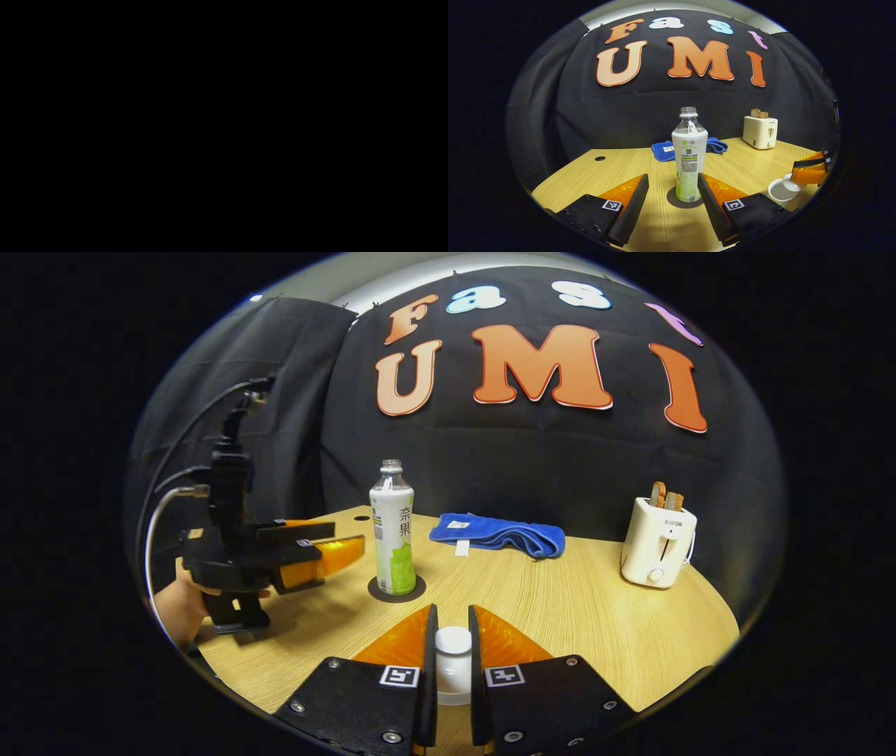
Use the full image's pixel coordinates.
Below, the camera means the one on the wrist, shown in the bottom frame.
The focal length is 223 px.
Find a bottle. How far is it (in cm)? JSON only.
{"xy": [393, 540], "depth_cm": 28.0}
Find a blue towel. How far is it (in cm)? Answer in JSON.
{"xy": [501, 531], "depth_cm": 47.6}
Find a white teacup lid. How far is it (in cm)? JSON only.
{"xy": [453, 640], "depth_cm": 10.2}
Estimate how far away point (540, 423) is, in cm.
45.2
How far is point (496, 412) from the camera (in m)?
0.492
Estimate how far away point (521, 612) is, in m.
0.258
